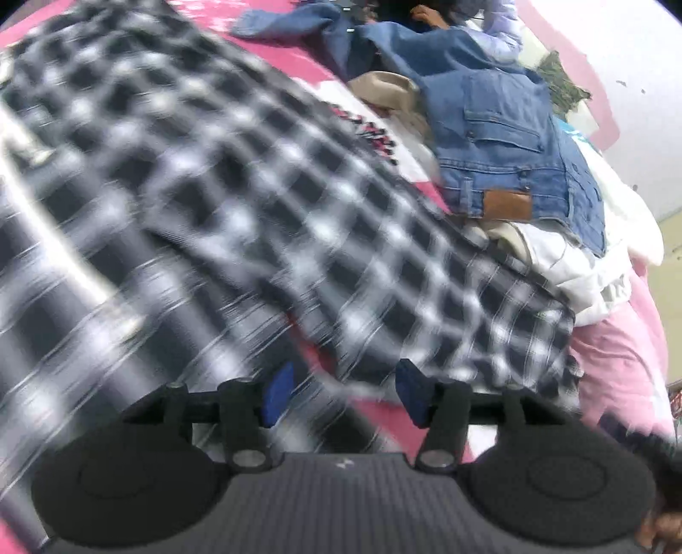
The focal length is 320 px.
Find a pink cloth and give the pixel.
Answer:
[618, 366]

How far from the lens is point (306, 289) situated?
0.202 metres

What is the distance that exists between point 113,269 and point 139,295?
0.073ft

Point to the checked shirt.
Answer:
[264, 204]

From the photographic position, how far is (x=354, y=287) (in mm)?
224

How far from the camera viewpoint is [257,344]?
0.173 m

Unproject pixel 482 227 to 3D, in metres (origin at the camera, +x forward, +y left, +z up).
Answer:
(0.357, -0.170, 0.079)

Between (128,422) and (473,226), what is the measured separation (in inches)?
14.56

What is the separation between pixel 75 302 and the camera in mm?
123

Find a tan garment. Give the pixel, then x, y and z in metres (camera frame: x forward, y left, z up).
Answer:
(388,92), at (0.365, -0.062, 0.268)

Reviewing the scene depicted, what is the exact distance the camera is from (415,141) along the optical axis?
353 mm

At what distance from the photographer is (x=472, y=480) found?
5.0 centimetres

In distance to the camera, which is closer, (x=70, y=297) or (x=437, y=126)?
(x=70, y=297)

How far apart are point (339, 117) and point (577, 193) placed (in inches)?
12.31

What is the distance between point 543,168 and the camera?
32.0 cm

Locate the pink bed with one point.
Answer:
[299,59]

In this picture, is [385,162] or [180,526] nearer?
[180,526]

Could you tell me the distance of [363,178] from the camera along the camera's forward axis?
27.2 centimetres

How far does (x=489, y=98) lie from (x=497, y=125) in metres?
0.037

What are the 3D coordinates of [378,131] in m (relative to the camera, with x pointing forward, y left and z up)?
(0.325, -0.040, 0.182)
